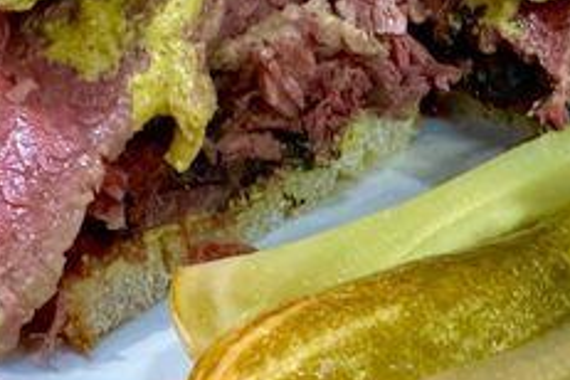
[request] farther from camera: the sandwich near (228, 18) or the pickle spear near (445, 307)?
[reply] sandwich
[request] Length of the straight line joining the bread slice bottom near (235, 223) and the sandwich near (228, 18) in cm? Digits only.
[reply] 4.2
